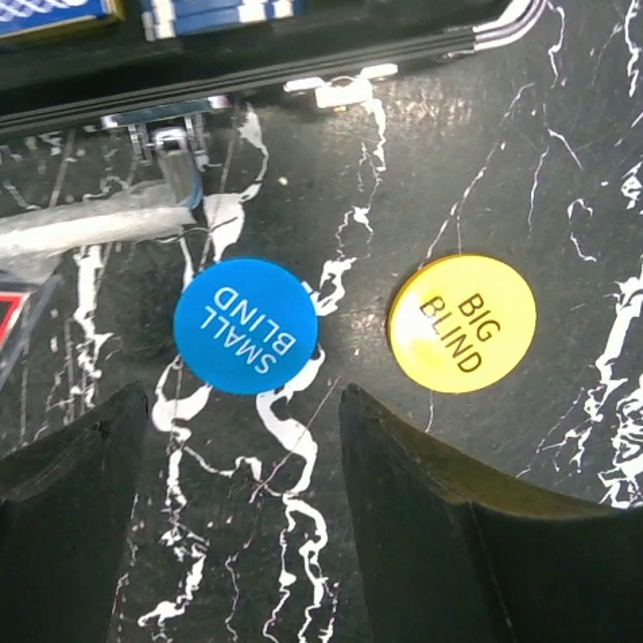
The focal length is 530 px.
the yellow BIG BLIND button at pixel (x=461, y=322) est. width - 51 millimetres
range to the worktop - 169 millimetres
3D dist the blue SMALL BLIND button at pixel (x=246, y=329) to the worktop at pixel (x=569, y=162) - 119 millimetres
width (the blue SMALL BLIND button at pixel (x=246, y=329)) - 51 millimetres
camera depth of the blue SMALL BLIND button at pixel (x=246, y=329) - 185 millimetres
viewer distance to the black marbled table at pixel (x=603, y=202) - 173 millimetres
